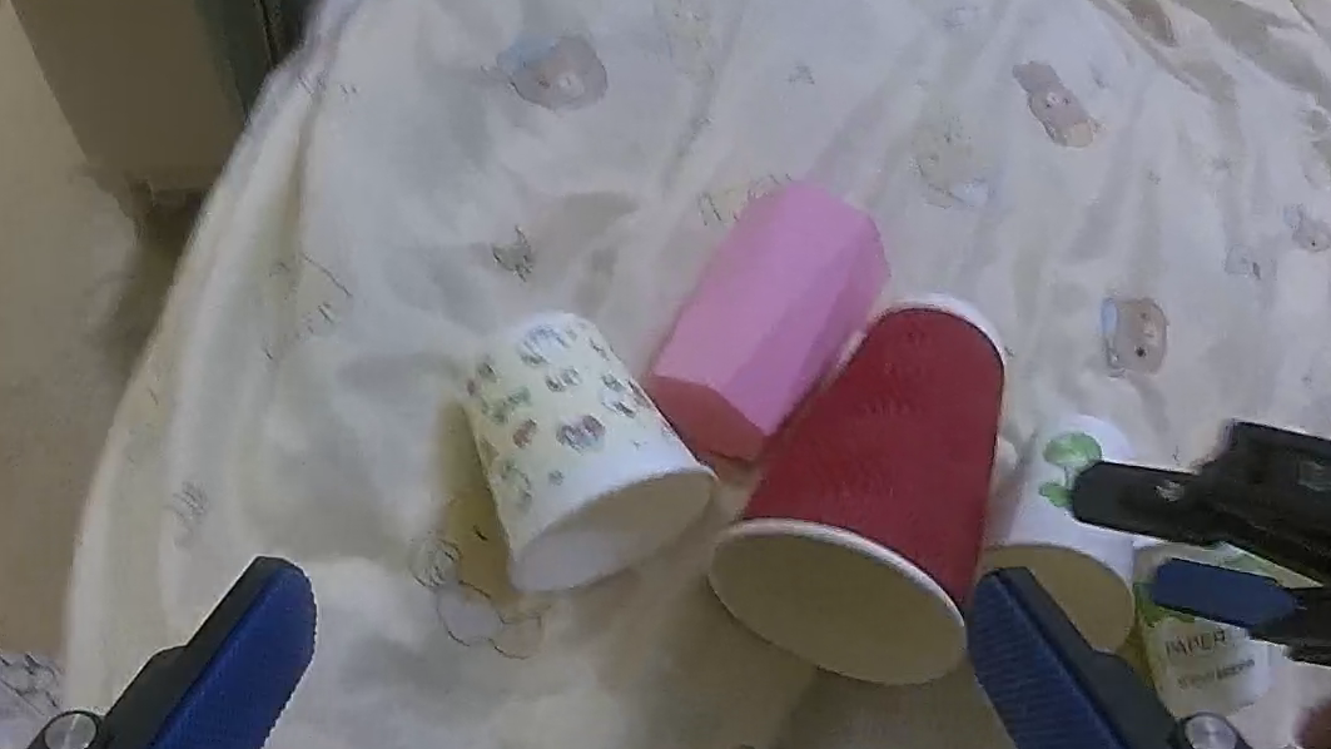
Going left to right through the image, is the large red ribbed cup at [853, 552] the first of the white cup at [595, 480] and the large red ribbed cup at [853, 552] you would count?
no
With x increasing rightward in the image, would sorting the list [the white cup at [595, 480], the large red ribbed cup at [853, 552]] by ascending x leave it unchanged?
yes
